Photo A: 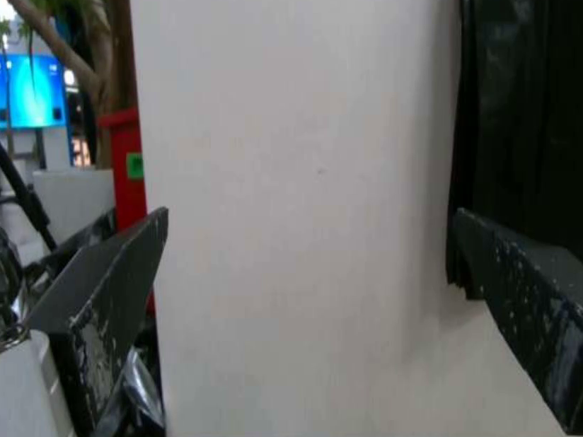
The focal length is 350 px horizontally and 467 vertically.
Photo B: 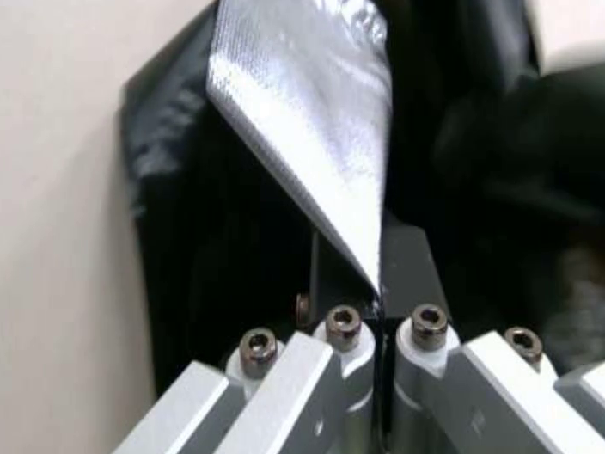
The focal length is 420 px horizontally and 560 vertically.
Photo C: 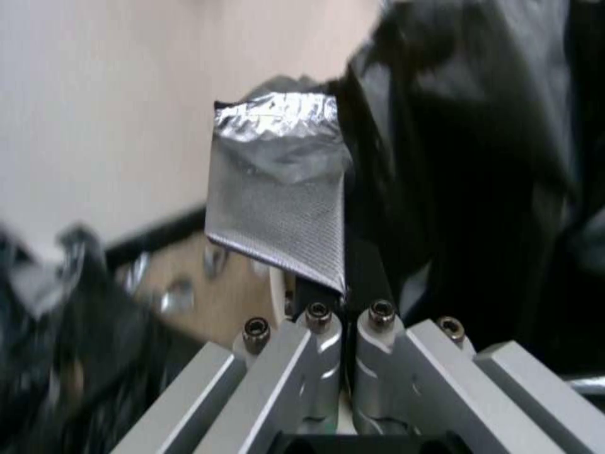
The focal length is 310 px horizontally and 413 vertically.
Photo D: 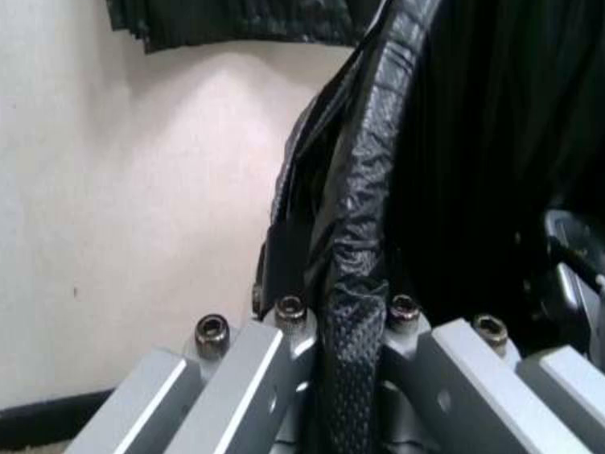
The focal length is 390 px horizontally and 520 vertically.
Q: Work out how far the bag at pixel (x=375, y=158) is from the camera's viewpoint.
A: 106 mm
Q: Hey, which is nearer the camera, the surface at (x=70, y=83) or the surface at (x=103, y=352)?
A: the surface at (x=70, y=83)
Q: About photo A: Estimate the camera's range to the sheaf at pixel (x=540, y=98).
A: 374 mm
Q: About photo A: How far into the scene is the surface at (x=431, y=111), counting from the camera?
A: 439 mm
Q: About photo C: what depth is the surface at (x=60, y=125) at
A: 433 mm
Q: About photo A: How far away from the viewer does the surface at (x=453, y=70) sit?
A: 428 mm
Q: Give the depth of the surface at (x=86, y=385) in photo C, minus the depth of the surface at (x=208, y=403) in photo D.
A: 359 mm
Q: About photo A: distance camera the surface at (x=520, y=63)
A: 367 mm
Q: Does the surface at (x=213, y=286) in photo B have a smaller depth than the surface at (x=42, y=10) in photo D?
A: yes
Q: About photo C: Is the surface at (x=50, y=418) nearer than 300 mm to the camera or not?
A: no
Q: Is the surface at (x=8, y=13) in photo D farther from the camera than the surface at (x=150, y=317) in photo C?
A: no
